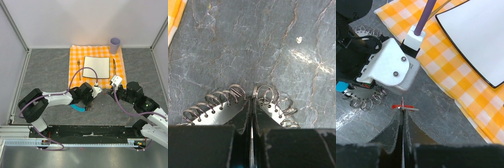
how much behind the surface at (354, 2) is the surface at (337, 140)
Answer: My estimate is 168 mm.
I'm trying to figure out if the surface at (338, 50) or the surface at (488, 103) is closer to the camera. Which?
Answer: It's the surface at (338, 50).
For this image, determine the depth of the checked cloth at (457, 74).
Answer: 373 mm from the camera.
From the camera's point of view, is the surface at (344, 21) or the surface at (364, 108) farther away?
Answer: I think the surface at (364, 108).
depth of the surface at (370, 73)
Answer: That's 167 mm.
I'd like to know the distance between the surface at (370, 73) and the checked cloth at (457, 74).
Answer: They're about 245 mm apart.
